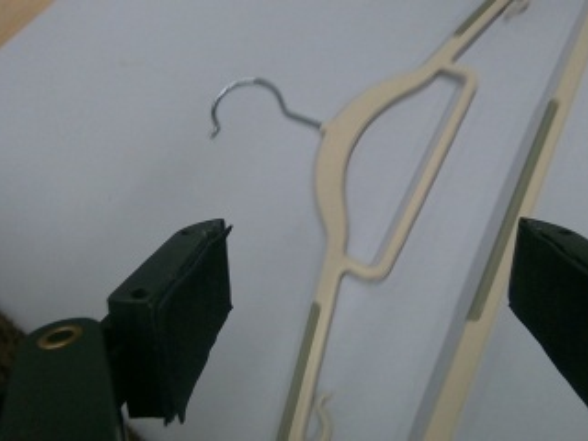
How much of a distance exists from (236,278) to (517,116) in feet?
0.644

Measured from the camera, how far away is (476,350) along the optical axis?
190 mm

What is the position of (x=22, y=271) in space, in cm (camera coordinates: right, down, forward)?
(-15.9, 3.0, 24.8)

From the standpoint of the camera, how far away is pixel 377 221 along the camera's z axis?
226mm

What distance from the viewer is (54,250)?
250mm

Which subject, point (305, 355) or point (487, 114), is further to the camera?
point (487, 114)

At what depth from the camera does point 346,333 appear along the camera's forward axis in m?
0.206

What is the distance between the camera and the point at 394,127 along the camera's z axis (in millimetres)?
246

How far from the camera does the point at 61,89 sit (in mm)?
299

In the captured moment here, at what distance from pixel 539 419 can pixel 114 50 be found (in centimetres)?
35.4

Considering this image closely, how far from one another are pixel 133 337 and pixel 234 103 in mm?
226

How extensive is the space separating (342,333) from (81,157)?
20.3 cm

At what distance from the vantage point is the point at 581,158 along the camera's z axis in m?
0.219

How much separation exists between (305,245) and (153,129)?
5.22 inches

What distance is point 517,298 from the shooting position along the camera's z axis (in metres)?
0.094

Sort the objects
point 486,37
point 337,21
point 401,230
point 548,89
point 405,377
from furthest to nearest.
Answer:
point 337,21 → point 486,37 → point 548,89 → point 401,230 → point 405,377

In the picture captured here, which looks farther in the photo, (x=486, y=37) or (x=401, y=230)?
(x=486, y=37)

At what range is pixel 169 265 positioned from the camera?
0.077 metres

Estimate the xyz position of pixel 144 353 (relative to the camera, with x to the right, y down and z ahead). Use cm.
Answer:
(-2.5, 2.2, 6.8)

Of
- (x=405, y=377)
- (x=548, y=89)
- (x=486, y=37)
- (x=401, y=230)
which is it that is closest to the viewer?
(x=405, y=377)

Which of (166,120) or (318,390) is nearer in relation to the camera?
(318,390)

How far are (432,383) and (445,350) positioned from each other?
0.057ft

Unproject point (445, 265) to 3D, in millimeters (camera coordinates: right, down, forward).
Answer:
(82, 24, 210)
